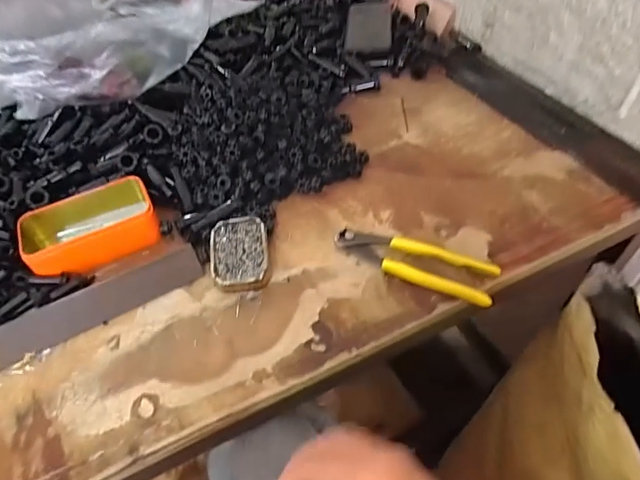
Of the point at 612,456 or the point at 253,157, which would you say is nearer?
the point at 612,456

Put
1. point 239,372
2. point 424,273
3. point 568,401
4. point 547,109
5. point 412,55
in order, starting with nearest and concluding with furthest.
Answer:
point 239,372
point 424,273
point 568,401
point 547,109
point 412,55

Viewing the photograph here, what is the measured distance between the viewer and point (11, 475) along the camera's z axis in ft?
1.165

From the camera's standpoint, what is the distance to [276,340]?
0.432 m

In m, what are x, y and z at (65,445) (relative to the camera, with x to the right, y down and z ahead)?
(-0.219, 0.176, 0.368)

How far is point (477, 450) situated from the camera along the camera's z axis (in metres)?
0.691

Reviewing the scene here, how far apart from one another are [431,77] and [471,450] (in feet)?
1.893

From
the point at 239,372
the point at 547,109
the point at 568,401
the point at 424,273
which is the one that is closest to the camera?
the point at 239,372

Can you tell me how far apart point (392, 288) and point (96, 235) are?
324mm

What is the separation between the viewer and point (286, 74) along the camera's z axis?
668mm

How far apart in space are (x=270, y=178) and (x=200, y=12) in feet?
0.826

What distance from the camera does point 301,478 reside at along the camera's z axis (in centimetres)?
31.5

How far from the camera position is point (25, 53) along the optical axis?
0.477 meters

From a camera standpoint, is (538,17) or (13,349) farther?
(538,17)

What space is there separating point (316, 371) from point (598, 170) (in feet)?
1.345

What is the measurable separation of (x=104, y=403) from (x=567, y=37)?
26.78 inches

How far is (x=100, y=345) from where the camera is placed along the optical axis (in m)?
0.428

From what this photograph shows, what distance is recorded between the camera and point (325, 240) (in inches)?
19.90

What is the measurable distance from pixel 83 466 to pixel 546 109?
0.667 meters

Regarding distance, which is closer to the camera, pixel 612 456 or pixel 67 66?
pixel 612 456

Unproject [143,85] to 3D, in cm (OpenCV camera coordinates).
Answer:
(-24.5, -21.3, 60.1)

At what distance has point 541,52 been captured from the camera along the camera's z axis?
0.634 m

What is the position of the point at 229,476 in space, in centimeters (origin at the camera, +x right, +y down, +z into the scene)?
(-8.9, 23.1, 43.0)
